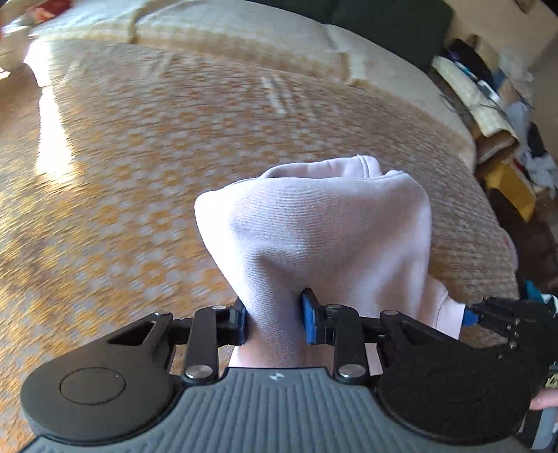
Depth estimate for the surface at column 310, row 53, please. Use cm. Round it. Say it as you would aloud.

Fifty-nine centimetres.

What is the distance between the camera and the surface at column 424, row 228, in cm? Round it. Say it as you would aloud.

Twenty-one centimetres.

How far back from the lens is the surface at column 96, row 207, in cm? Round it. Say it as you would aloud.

Eighteen centimetres.

